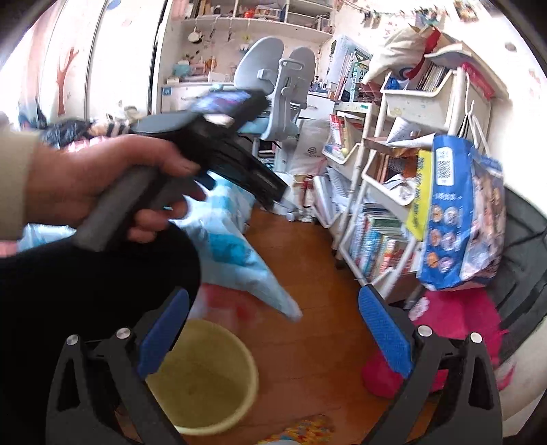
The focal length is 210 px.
Tell me which of the spot at pixel 288,396 and the spot at pixel 242,265 sits nearer to the lens.

the spot at pixel 242,265

Estimate how far the spot at pixel 288,396 lies from the spot at pixel 242,265 in the physical scene.

roughly 40.7 cm

Which sits in front relative to the camera, the spot at pixel 304,325 or the spot at pixel 439,302?

the spot at pixel 439,302

